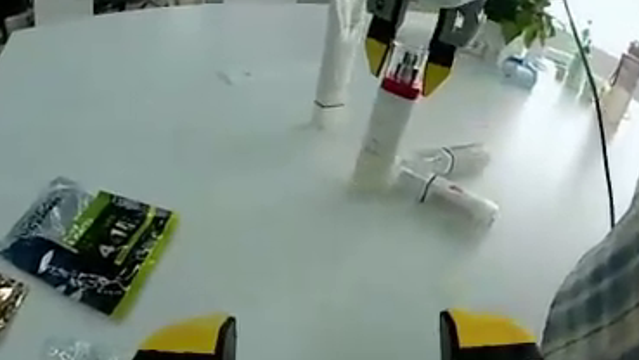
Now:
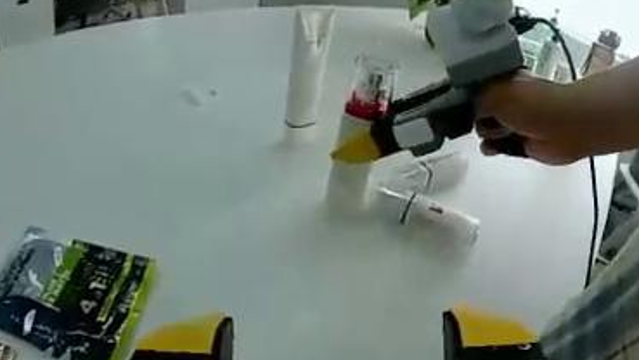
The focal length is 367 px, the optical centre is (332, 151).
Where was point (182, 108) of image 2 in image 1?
[216, 85]
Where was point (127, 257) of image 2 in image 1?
[149, 209]
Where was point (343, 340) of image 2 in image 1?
[353, 303]
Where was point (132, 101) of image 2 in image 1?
[168, 76]
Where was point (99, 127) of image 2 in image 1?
[134, 97]
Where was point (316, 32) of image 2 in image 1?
[349, 16]
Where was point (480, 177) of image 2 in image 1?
[500, 167]
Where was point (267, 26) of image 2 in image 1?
[303, 18]
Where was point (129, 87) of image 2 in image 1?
[165, 64]
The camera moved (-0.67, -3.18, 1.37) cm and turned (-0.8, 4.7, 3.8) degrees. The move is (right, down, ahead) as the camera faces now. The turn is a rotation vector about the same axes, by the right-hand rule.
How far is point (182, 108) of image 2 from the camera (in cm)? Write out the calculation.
Same point in image 1: (216, 85)
Lens distortion: too large to triangulate
Depth ~ 51.5 cm
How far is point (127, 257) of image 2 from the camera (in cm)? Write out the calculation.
Same point in image 1: (149, 209)
Lens distortion: too large to triangulate
Depth ~ 27.7 cm
